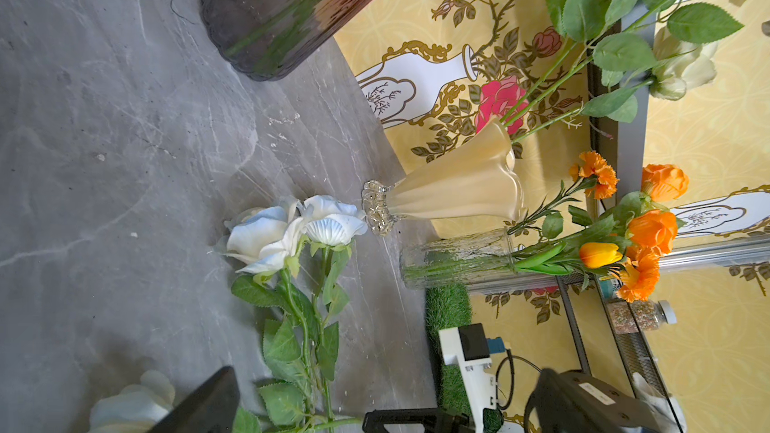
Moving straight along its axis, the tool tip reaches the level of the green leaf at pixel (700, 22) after 25.6 centimeters.
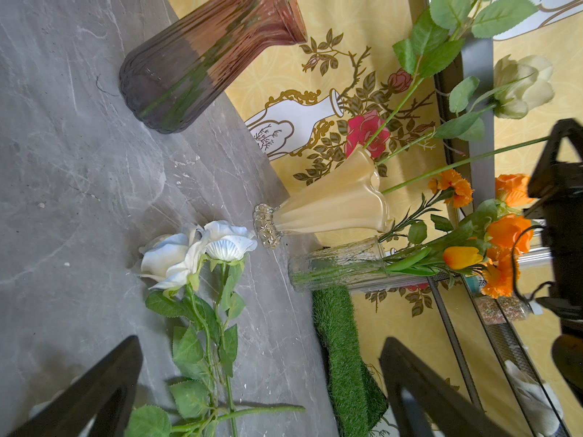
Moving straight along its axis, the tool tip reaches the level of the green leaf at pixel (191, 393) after 8.2 centimeters.
